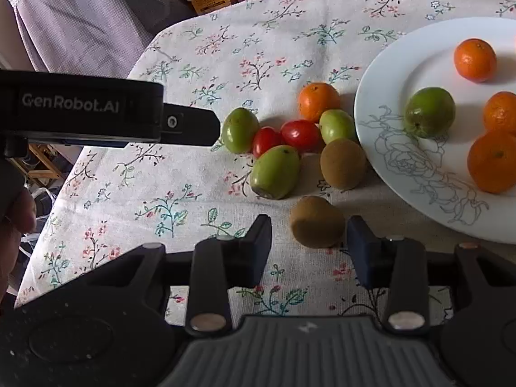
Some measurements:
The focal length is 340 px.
Does the brown kiwi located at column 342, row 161 come before or after the image centre in a left-to-right scan?
Answer:
after
In a y-up frame laid over the photo, is the y component of the offset vector from the brown kiwi toward the brown fruit located at column 317, row 222 negative or positive?
Answer:
negative
After the tangerine located at column 496, row 159 and the brown fruit located at column 317, row 222 trade places, the tangerine located at column 496, row 159 ends up on which side of where it started in the image, right or left?
Answer:
left
To wedge a folded napkin into the gap between the tangerine located at column 496, row 159 and the brown kiwi, which side of the tangerine located at column 496, row 159 should it go against, from the camera's view: left or right?
Answer:
left
If fog creeps into the image from the bottom edge, which of the brown fruit located at column 317, row 222 or the brown kiwi is swallowed first?
Answer:
the brown fruit
